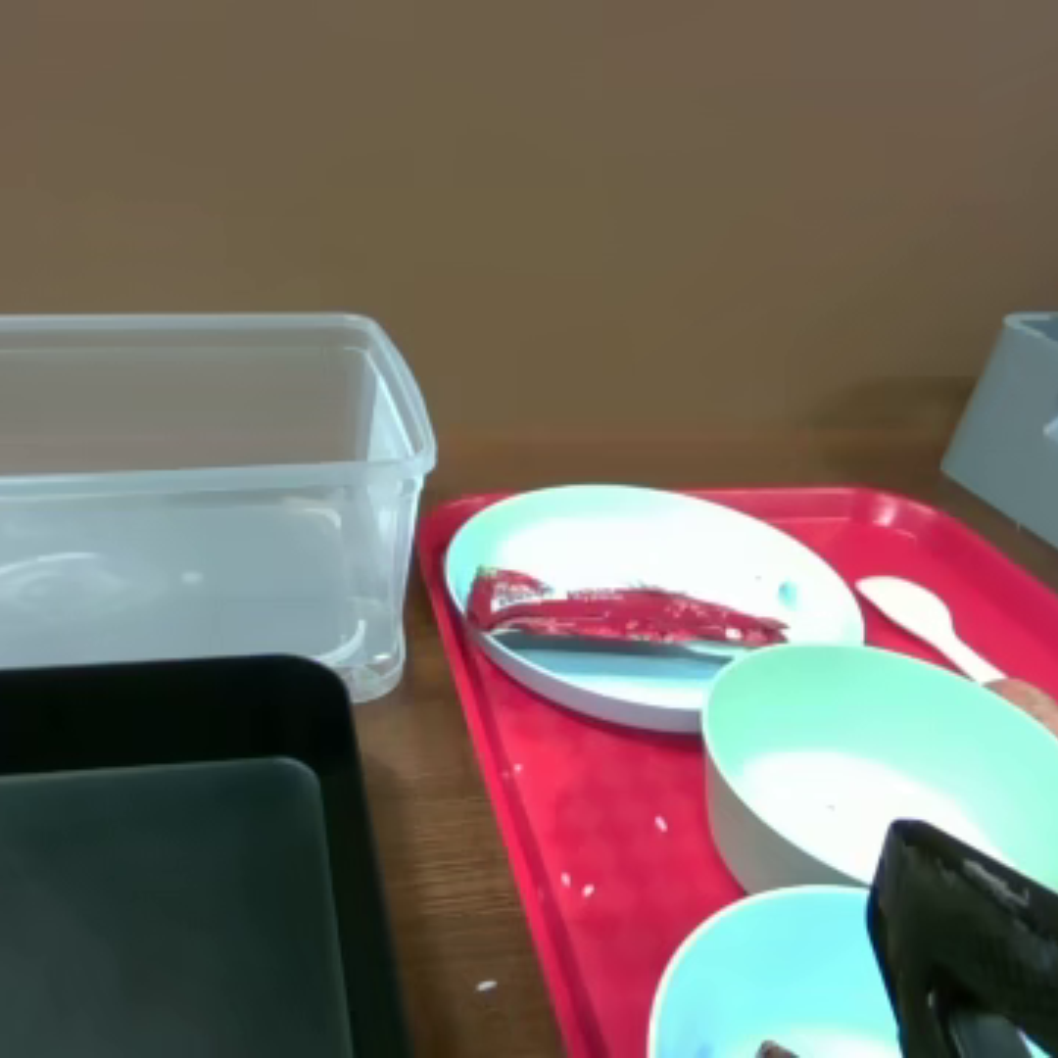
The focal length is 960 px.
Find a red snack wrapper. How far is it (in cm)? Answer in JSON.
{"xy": [515, 603], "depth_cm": 40.3}
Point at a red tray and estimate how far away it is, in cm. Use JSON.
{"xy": [595, 783], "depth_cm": 35.0}
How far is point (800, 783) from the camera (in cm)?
33.7
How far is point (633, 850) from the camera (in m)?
0.32
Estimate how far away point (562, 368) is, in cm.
63.0
